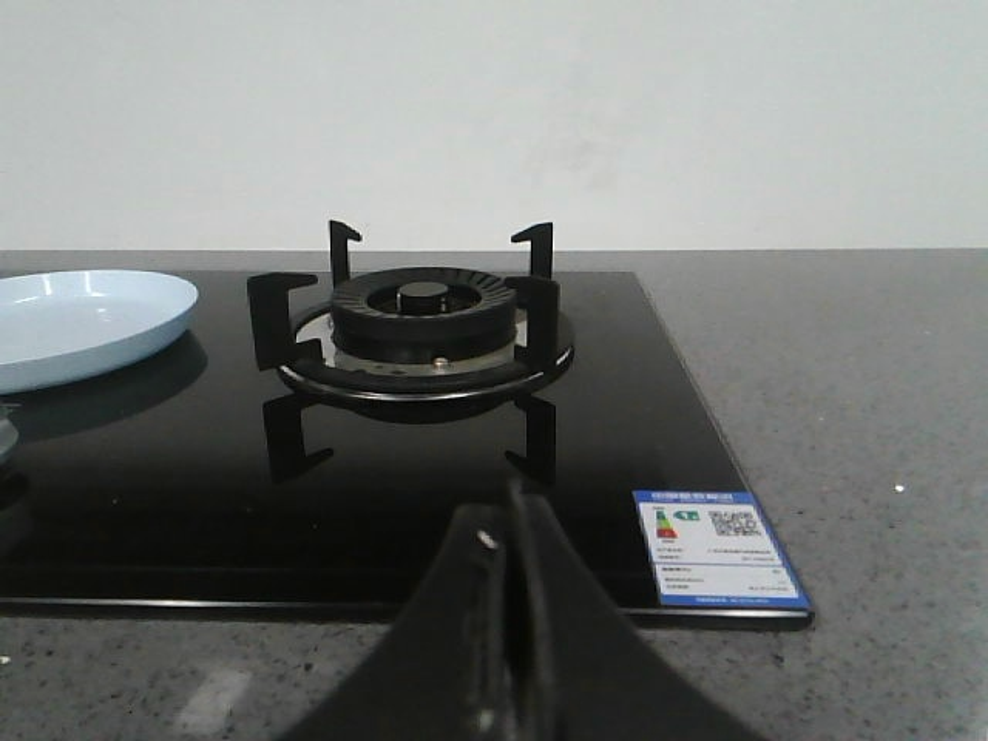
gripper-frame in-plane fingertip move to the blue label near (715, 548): Right 74 millimetres; down 85 millimetres.
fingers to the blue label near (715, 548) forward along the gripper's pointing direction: 125 millimetres.
